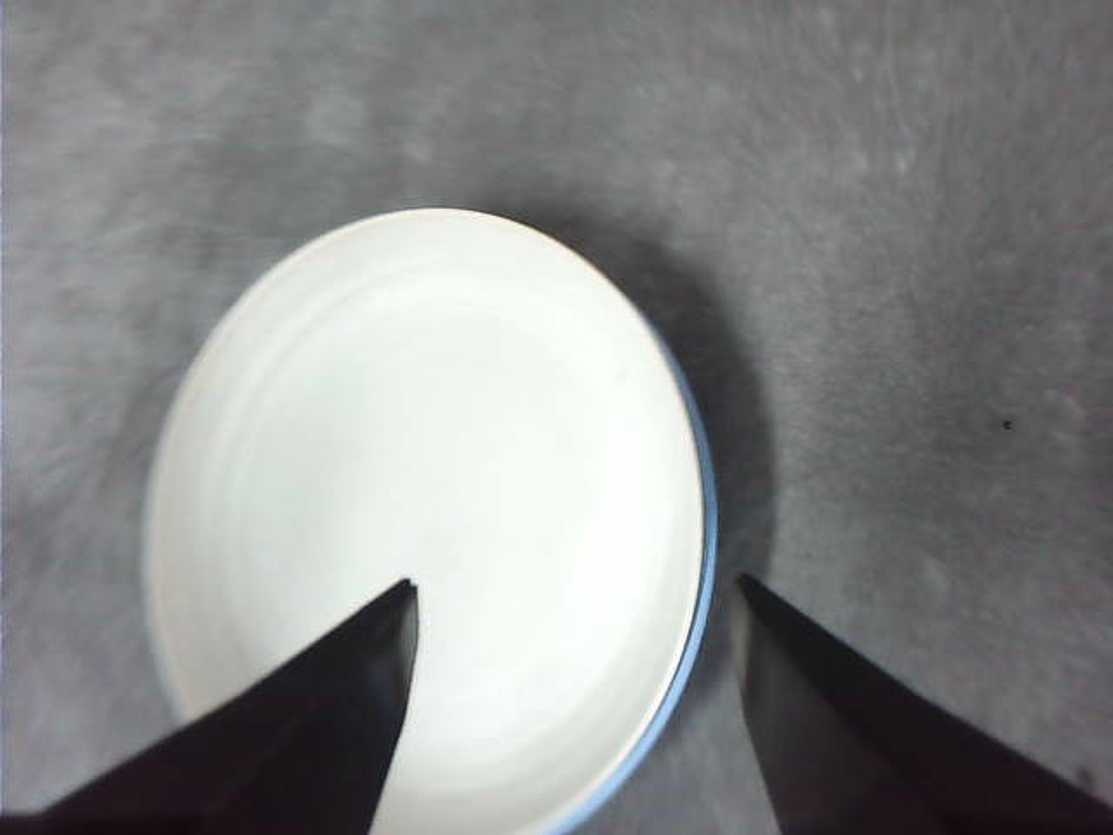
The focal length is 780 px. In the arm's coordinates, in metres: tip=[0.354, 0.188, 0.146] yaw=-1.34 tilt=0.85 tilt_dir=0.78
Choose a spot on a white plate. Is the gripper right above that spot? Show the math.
White plate: at (435, 503)
Going straight down, the gripper lands at: (780, 640)
Gap right in the picture ≈ -0.113 m
Gap up in the picture ≈ 0.047 m
Picture right, in the arm's axes = (cos(yaw), sin(yaw)) = (cos(-1.34), sin(-1.34)) = (0.229, -0.973)
Picture up, in the arm's axes = (-sin(yaw), cos(yaw)) = (0.973, 0.229)
Move = gap right · picture right + gap up · picture up = -0.113 · (0.229, -0.973) + 0.047 · (0.973, 0.229) = (0.020, 0.121) m
Target = tip + move = (0.354, 0.188) + (0.020, 0.121) = (0.374, 0.309) m
Distance to move = √(0.020² + 0.121²) = 0.123 m
Lined up (within 0.02 m)? 0.123 ≥ 0.02, so no
